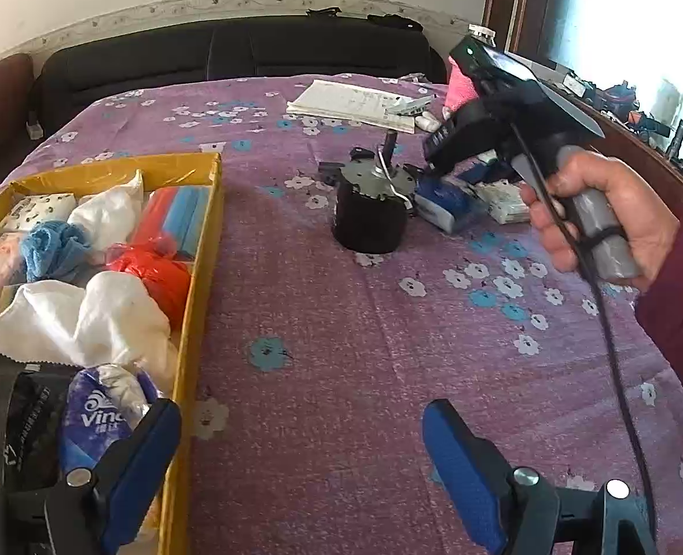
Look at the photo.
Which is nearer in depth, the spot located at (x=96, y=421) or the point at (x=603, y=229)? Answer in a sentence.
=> The spot located at (x=96, y=421) is the nearer one.
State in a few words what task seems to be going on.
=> handling items with hand-held grippers
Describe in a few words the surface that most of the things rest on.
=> purple floral cloth
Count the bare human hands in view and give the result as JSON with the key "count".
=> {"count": 1}
